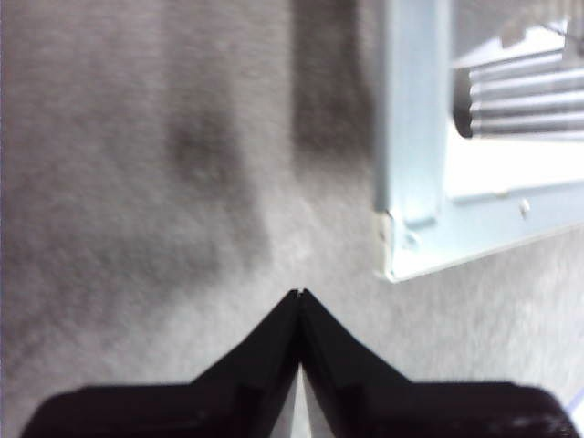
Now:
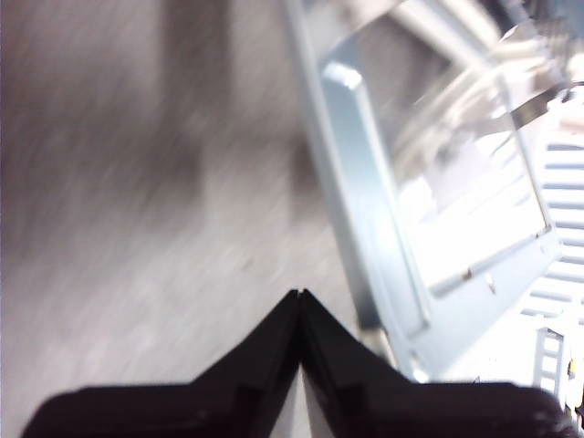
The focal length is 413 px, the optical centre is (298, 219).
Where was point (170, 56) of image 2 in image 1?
out of view
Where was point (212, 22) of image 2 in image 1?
out of view
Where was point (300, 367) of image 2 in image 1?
on the gripper
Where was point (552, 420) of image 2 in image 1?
on the gripper
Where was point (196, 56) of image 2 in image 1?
out of view
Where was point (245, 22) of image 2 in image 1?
out of view
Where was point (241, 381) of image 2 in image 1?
on the gripper
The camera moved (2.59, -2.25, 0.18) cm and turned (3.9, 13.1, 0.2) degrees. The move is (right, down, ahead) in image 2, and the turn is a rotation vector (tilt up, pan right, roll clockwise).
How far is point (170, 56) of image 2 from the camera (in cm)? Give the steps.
Match in image 1: out of view, so can't triangulate
Depth: about 15.3 cm
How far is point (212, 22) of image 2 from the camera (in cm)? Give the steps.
Match in image 1: out of view, so can't triangulate
Depth: about 16.5 cm
